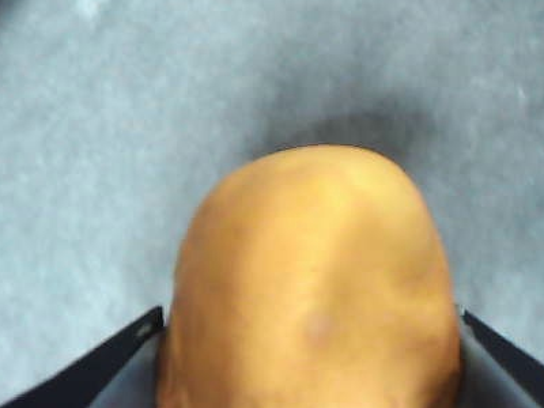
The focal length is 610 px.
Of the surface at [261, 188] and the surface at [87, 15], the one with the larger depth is the surface at [87, 15].
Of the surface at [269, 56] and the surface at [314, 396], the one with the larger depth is the surface at [269, 56].
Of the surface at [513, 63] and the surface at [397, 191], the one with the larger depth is the surface at [513, 63].
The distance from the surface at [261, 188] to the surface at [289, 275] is 1.8 centimetres.
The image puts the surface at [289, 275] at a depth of 9.5 centimetres.
